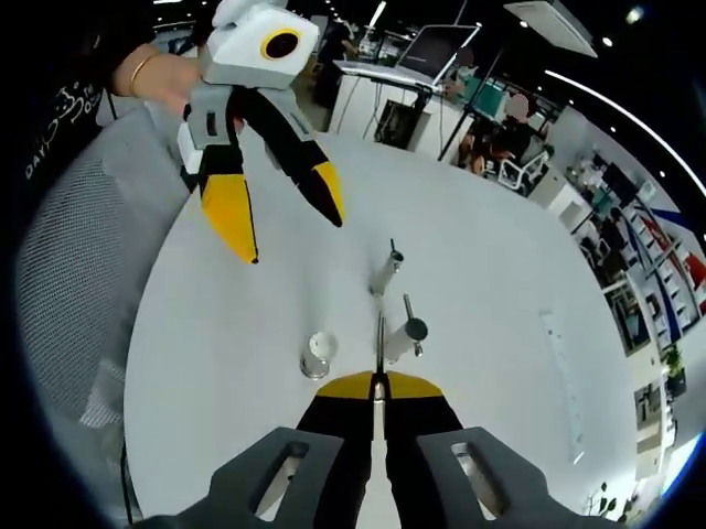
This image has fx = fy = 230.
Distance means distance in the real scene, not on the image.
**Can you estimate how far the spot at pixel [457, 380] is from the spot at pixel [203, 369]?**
The distance of the spot at pixel [203, 369] from the spot at pixel [457, 380] is about 25.1cm.

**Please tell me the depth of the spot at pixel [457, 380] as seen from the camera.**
Along the camera's viewing axis, the spot at pixel [457, 380] is 21.9cm out.

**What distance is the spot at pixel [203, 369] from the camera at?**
The spot at pixel [203, 369] appears at a camera distance of 15.5cm.

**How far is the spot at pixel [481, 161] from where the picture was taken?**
The depth at the spot at pixel [481, 161] is 178.7cm.

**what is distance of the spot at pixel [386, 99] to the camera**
The spot at pixel [386, 99] sits 150.0cm from the camera.

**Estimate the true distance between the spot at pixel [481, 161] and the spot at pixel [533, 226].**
The distance separating the spot at pixel [481, 161] and the spot at pixel [533, 226] is roughly 161.5cm.

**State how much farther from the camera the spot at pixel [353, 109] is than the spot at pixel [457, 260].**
The depth of the spot at pixel [353, 109] exceeds that of the spot at pixel [457, 260] by 125.1cm.

